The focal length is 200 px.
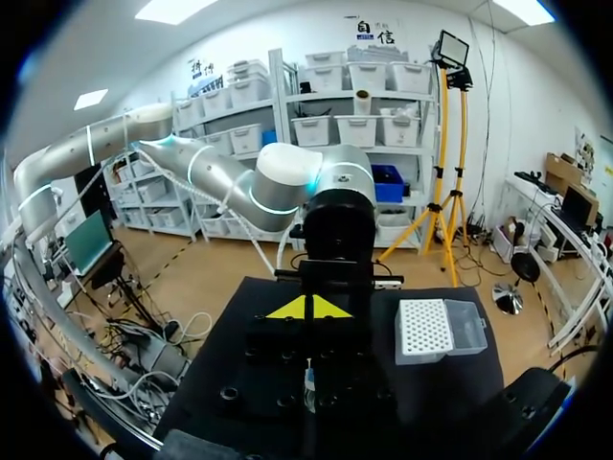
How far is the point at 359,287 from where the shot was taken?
187mm

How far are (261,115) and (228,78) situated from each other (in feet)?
1.88

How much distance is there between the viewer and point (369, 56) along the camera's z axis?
1347 mm

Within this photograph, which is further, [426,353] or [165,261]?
[165,261]

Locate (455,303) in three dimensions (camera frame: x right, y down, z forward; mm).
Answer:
(330, 180, 347)

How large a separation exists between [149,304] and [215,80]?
249.8 centimetres

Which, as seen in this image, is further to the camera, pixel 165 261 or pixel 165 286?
pixel 165 261

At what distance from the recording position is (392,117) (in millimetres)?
1161

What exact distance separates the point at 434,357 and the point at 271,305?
39.7 cm

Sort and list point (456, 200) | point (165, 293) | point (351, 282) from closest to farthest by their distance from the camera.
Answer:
point (351, 282) → point (456, 200) → point (165, 293)

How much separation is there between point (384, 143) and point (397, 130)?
141 mm

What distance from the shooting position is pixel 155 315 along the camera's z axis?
1.24 m

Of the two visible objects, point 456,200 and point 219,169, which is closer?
point 219,169

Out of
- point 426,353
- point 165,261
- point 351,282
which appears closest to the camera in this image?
point 351,282

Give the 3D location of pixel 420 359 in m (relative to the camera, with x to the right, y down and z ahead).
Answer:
(0.208, 0.256, 0.274)

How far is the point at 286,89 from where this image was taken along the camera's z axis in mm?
1329

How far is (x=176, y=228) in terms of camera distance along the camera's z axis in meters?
2.36

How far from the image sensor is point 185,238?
2346 mm

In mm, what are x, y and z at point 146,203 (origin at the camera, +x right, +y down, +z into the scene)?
(-2460, -304, 2279)

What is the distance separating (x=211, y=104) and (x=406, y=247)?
7.467 feet

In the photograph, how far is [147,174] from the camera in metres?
1.95

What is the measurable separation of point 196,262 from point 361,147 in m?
1.92

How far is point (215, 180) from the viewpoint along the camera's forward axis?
35.9 centimetres
